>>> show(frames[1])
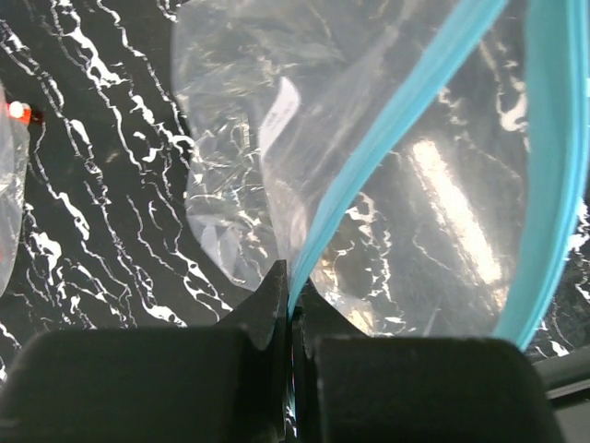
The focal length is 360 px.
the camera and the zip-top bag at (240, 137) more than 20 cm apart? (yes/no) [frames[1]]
Yes.

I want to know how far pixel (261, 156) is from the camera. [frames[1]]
29.8 cm.

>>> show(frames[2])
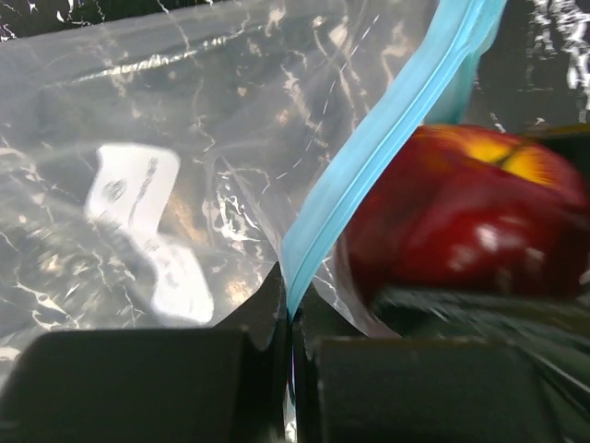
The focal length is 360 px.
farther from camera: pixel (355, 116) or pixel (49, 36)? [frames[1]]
Pixel (49, 36).

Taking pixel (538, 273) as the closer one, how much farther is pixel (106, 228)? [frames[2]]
18.3 cm.

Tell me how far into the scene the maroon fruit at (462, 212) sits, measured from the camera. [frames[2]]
9.3 cm.

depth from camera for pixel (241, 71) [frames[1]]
29.1 cm.

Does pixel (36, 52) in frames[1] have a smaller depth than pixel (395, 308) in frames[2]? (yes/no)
No.

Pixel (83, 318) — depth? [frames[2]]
29.5 cm.

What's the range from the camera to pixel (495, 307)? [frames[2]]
8.0 cm.

